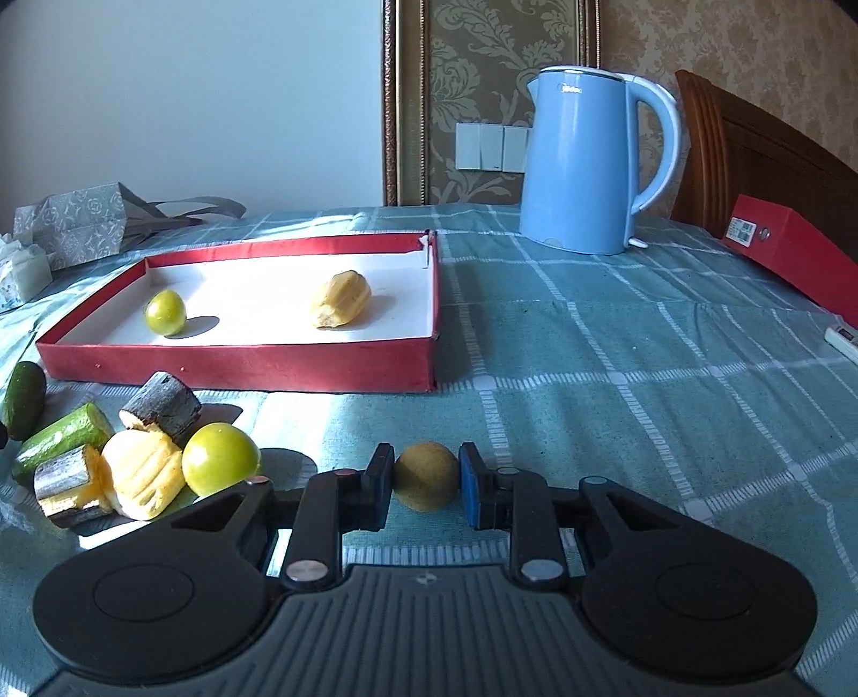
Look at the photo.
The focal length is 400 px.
After a left-right flip of the picture, where would the yellow fruit at x=341, y=298 sit relative to the blue kettle: left or right?
right
Which direction would be a mistaken instruction for sliding from the blue kettle over to the yellow-green tomato at x=221, y=455 in this image, left or right?
right
With equal real widths, which would appear wider in the image: the blue kettle or the yellow-green tomato at x=221, y=455?
the yellow-green tomato
If one sentence says the red box at x=248, y=289 is not left of centre and another says the red box at x=248, y=289 is not right of centre, which sentence is wrong, the first or the second?
the first
In a left-to-right scan of the image, is the yellow-green tomato at x=221, y=455 met after or before the midpoint?
before
